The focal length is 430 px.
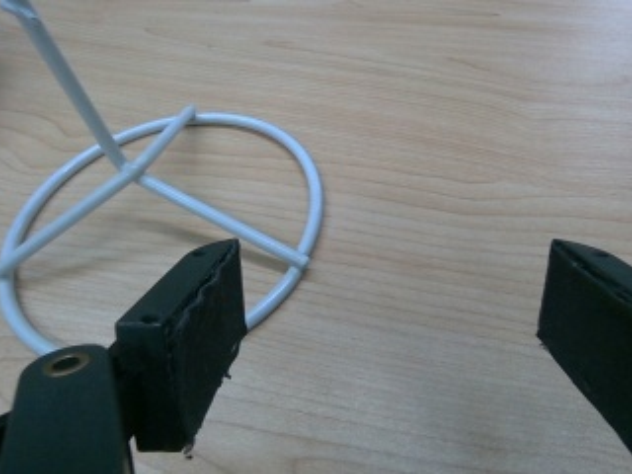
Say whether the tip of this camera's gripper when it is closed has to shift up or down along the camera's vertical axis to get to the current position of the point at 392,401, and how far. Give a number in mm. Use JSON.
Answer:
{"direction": "down", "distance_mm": 46}

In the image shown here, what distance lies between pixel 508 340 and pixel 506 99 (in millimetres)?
136

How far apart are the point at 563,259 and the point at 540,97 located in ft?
0.547

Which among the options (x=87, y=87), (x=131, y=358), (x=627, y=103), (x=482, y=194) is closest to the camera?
(x=131, y=358)

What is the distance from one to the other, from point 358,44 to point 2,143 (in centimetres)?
20.4

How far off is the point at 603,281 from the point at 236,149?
178 mm

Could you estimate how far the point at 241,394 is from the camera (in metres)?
0.143

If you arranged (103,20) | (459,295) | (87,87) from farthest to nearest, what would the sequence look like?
(103,20) → (87,87) → (459,295)

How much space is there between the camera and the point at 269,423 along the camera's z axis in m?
0.136

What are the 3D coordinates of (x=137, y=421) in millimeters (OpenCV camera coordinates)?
(-27, 28, 68)

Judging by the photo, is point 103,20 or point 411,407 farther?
point 103,20

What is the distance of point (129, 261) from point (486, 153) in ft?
0.537

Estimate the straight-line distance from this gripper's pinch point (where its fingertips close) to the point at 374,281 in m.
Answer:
0.051

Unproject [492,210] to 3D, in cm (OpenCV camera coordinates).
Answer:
(7.4, -1.1, 17.4)

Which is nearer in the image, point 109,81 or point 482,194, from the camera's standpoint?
point 482,194

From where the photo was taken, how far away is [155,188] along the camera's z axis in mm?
174

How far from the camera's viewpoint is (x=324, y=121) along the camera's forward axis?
0.222 m

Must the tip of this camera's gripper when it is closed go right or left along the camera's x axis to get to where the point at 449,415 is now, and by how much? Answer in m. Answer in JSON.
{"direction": "right", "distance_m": 0.022}

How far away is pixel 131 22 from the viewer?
1.023 ft

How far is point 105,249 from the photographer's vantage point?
18.7 centimetres

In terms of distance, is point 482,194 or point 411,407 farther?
point 482,194

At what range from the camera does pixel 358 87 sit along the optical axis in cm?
23.6

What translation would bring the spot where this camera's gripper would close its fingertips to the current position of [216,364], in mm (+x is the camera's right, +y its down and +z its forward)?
(-38, 18, -28)

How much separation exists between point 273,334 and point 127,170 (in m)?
0.084

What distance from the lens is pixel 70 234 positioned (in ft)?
0.639

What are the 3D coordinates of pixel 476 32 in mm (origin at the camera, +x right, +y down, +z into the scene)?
(100, -127, 258)

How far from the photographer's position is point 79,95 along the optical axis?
0.152 m
